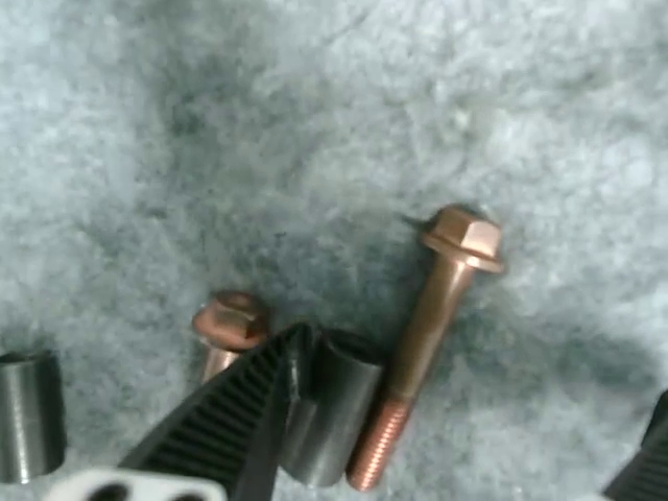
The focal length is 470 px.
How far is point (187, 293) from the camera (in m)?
0.124
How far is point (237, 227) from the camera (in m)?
0.120
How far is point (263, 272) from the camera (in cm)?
12.0
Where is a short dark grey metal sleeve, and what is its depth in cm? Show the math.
Position in the image: (31, 394)
Edge pixels: (32, 353), (32, 477)
Apparent size = 477 - 353 = 124 px
True size: about 3.4 cm
Distance = focal length * true size / apparent size = 470 * 3.4 / 124 = 12.9 cm
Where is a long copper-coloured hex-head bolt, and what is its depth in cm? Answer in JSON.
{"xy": [464, 240], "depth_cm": 9.9}
